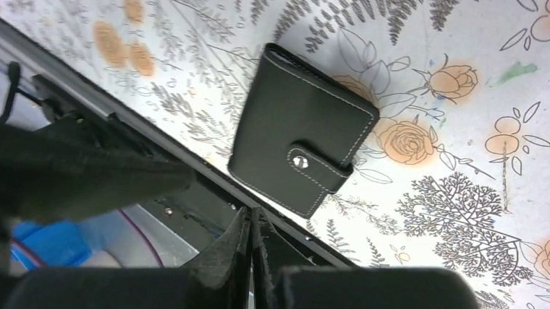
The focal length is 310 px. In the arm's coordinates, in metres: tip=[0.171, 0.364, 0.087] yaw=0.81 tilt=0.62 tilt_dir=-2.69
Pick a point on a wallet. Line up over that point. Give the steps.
Wallet: pixel (308, 120)
Going straight down, the gripper lands at: (312, 149)
Offset right in the picture ≈ -0.005 m
Offset up in the picture ≈ 0.017 m
Picture right, in the arm's axes = (cos(yaw), sin(yaw)) = (cos(0.81), sin(0.81)) = (0.689, 0.724)
Picture up, in the arm's axes = (-sin(yaw), cos(yaw)) = (-0.724, 0.689)
Move = offset right × picture right + offset up × picture up = -0.005 × (0.689, 0.724) + 0.017 × (-0.724, 0.689) = (-0.016, 0.008) m
New position = tip + move = (0.171, 0.364) + (-0.016, 0.008) = (0.155, 0.372) m
Distance to move = √((-0.016)² + 0.008²) = 0.018 m
Already lined up (within 0.02 m)? 0.018 < 0.02, so yes
